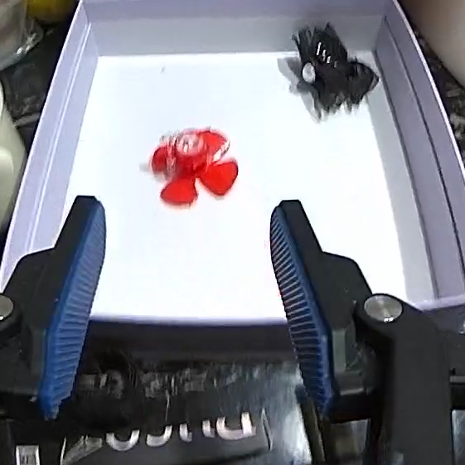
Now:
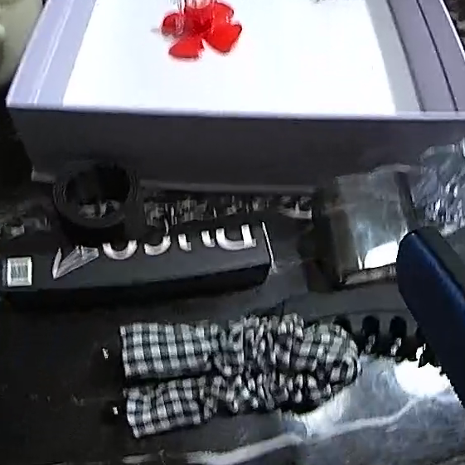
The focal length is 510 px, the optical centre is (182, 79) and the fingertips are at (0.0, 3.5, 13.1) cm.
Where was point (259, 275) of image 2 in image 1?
[258, 451]
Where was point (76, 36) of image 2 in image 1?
[64, 171]
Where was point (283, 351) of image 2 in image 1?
out of view
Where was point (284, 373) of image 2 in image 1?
out of view
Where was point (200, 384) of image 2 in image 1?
out of view
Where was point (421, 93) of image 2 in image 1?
[430, 241]
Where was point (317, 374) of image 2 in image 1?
out of view
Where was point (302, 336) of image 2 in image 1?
out of view
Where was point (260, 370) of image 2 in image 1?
out of view
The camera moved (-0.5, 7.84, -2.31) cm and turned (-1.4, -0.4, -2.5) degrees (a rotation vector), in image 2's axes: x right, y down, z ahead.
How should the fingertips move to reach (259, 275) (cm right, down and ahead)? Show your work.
In image 1: (258, 451)
Lens distortion: too large to triangulate
Estimated depth ≈ 20.6 cm
Right of the camera ≈ 3.3 cm
Down from the camera ≈ 8.4 cm
From the fingertips = (right, down, depth) - fingertips = (3.3, 8.4, 20.6) - (0.0, 3.5, 13.1) = (3.3, 4.9, 7.5) cm
Between the fingers? no
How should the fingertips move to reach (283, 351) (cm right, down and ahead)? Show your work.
In image 1: out of view, so can't triangulate
Estimated depth ≈ 16.7 cm
Right of the camera ≈ 3.7 cm
Down from the camera ≈ 10.1 cm
From the fingertips = (right, down, depth) - fingertips = (3.7, 10.1, 16.7) - (0.0, 3.5, 13.1) = (3.7, 6.6, 3.6) cm
Between the fingers? no
